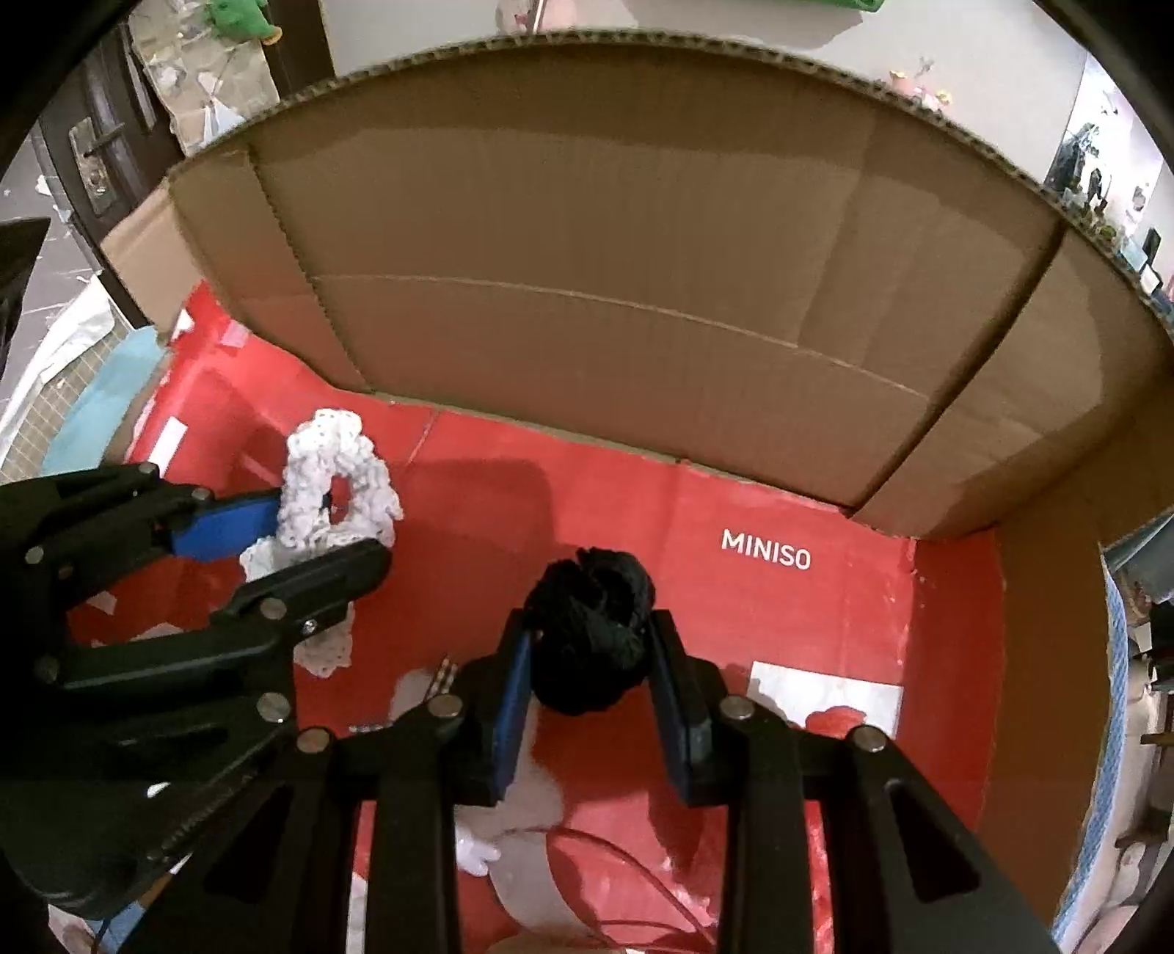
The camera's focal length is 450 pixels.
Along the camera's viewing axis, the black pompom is 104 mm out.
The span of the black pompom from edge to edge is 26 mm.
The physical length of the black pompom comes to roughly 42 mm.
